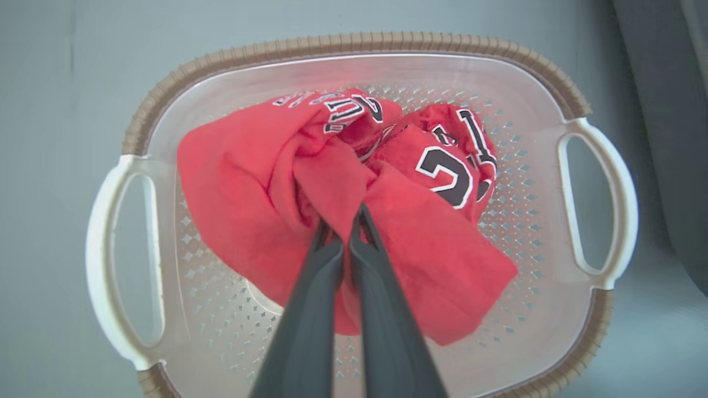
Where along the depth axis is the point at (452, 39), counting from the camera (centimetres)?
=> 17.3 cm
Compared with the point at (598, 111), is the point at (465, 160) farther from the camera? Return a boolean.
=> False
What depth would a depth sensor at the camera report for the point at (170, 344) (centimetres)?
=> 15.2 cm
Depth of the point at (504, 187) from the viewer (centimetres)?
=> 25.0 cm
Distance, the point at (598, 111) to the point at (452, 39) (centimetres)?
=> 32.0 cm
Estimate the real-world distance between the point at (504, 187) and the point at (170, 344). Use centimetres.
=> 28.1 cm
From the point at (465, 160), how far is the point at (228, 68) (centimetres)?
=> 16.9 cm
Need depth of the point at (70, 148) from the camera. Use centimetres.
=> 29.9 cm
